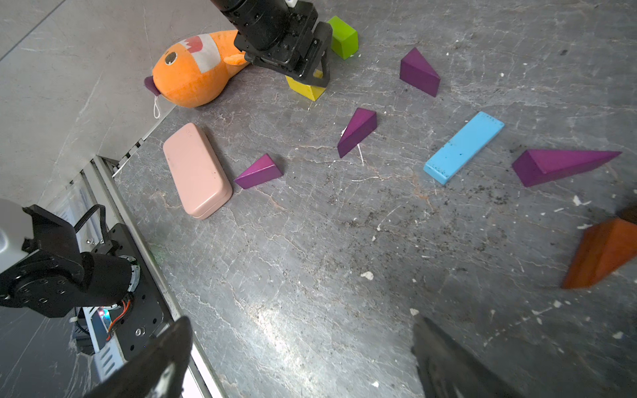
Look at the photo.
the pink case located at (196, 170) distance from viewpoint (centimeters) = 34
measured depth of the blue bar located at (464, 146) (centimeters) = 25
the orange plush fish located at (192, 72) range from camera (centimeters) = 36
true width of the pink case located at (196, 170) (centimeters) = 7
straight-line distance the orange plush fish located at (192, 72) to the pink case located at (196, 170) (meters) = 0.15
